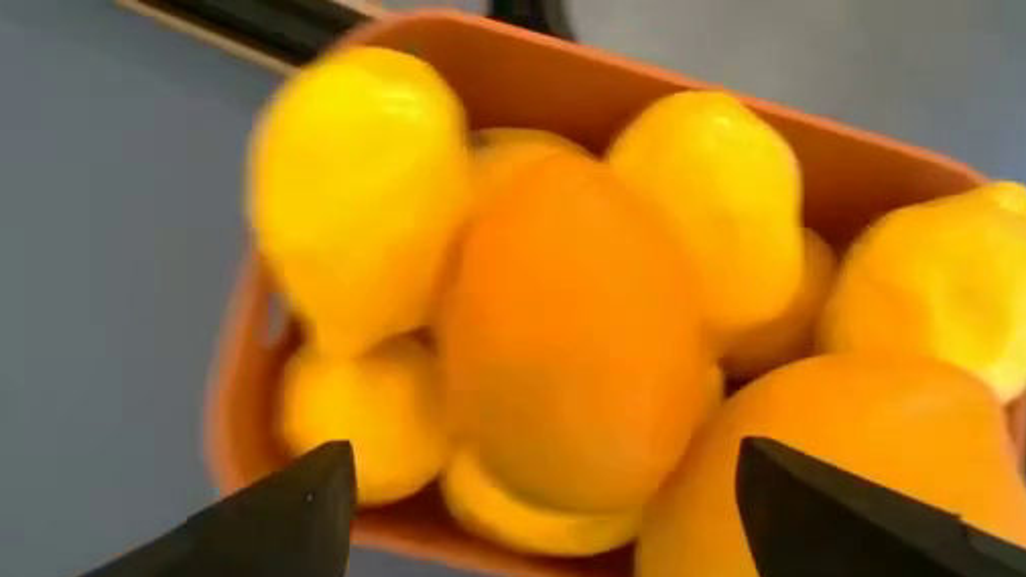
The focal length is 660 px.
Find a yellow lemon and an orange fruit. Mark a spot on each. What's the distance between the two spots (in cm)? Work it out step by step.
Yellow lemon: pixel (364, 399), depth ≈ 16.7 cm
Orange fruit: pixel (582, 372), depth ≈ 13.6 cm
Gap across the image ≈ 5.1 cm
Depth gap = 16.7 - 13.6 = 3.1 cm
Total distance = √(gap across the image² + depth gap²) = √(5.1² + 3.1²) = 6.0 cm
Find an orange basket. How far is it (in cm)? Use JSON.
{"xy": [541, 82], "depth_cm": 18.3}
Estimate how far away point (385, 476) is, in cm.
16.8
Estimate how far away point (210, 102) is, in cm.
24.6
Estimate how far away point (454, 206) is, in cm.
14.6
